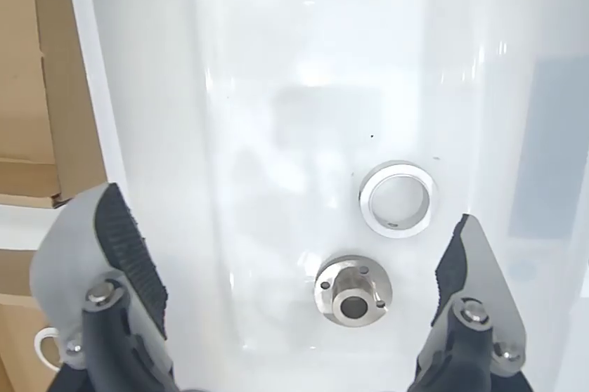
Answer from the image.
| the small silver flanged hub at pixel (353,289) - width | 2 in |
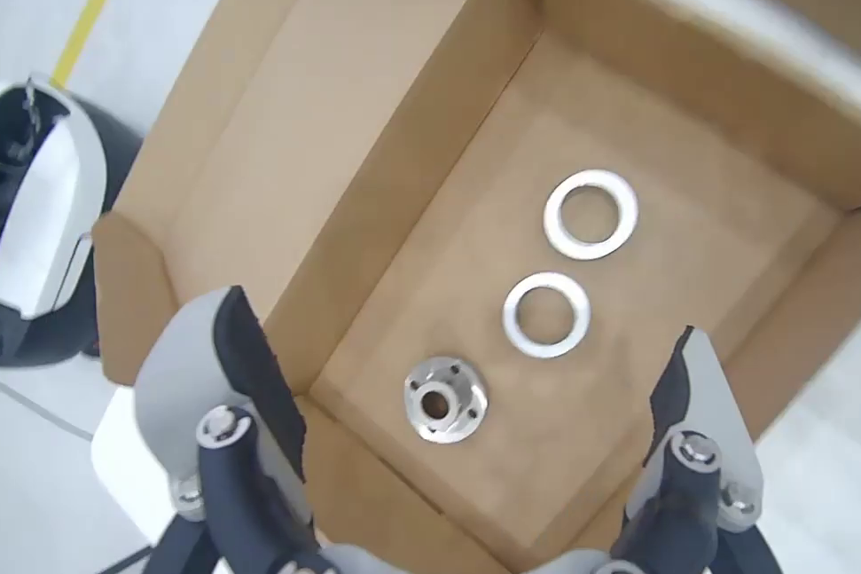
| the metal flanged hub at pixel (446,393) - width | 2 in |
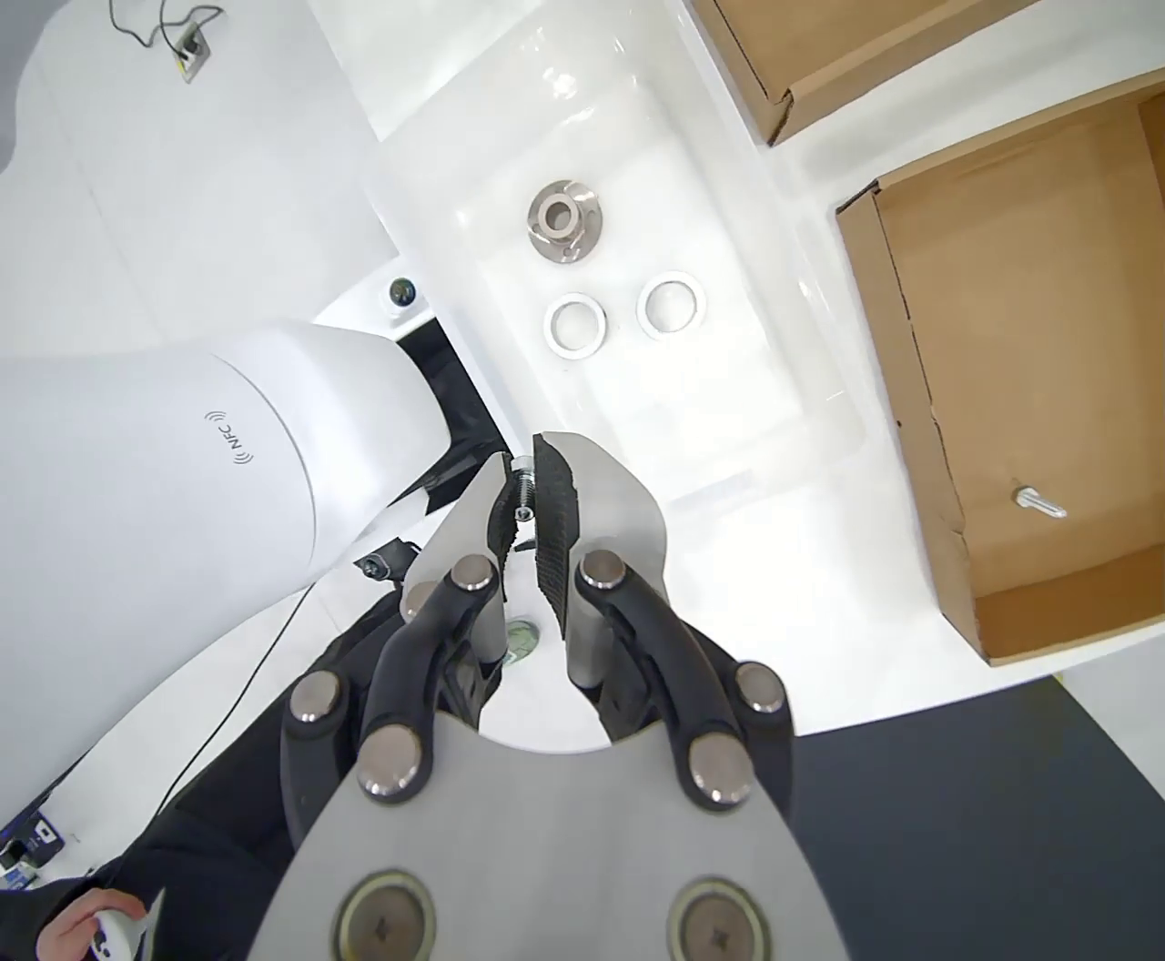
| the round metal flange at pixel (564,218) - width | 2 in |
